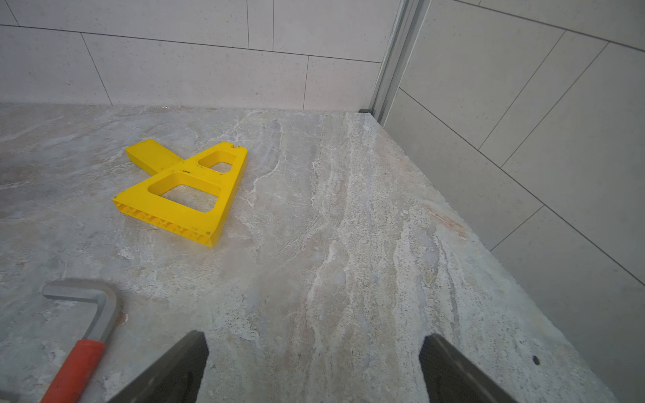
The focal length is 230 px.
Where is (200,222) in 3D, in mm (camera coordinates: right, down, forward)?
(-97, 10, 193)

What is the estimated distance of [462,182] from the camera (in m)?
0.320

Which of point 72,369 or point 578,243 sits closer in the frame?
point 72,369

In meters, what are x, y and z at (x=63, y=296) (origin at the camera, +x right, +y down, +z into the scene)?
(-0.174, 0.055, 0.156)

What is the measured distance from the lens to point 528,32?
23.0 cm

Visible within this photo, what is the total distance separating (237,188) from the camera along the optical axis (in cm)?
24.6

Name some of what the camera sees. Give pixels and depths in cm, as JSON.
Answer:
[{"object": "red hex key", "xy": [75, 366], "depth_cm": 12.6}]

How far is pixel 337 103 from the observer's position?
0.458 m

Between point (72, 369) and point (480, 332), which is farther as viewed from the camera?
point (480, 332)

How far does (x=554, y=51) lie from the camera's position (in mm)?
212

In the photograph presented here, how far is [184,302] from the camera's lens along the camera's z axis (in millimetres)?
165

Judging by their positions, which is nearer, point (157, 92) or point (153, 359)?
point (153, 359)

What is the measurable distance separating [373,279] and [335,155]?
183mm

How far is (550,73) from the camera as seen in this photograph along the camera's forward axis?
0.216 meters

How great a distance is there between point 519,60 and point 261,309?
1.136 ft

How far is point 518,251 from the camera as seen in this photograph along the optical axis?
10.17 inches

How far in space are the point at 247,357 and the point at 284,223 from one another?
112 millimetres

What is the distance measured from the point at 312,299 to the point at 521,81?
0.987 feet
